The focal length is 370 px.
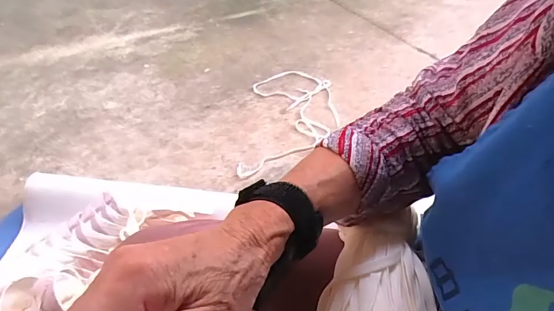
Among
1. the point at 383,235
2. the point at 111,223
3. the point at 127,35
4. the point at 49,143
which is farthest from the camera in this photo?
the point at 127,35

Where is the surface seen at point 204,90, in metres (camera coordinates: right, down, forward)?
(-0.282, -0.255, 1.485)

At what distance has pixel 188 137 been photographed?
1.240 m

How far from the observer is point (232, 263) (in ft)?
0.653

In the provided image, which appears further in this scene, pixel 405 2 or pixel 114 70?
pixel 405 2

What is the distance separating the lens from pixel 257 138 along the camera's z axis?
3.915 ft

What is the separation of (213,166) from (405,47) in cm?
109.9

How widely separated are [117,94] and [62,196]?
25.02 inches

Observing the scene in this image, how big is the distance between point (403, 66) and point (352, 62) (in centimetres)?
21.8

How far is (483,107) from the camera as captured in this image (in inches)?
10.03

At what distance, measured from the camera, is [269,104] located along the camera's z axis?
135.2cm

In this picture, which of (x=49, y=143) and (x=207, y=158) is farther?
(x=49, y=143)

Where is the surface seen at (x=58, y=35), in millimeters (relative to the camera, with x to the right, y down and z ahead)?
(-1246, -685, 2234)

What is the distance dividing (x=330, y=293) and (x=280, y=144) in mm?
884

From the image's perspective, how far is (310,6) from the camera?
7.607 feet

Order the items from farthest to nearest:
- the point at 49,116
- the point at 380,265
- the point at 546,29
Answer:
the point at 49,116
the point at 380,265
the point at 546,29

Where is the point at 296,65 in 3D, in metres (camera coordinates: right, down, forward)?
(0.084, -0.384, 1.593)

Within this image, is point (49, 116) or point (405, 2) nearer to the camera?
point (49, 116)

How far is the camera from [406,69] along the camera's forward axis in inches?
57.85

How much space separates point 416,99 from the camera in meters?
0.299

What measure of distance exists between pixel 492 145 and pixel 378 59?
4.881 ft

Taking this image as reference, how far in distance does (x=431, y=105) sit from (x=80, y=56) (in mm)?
1902

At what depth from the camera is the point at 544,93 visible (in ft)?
0.601
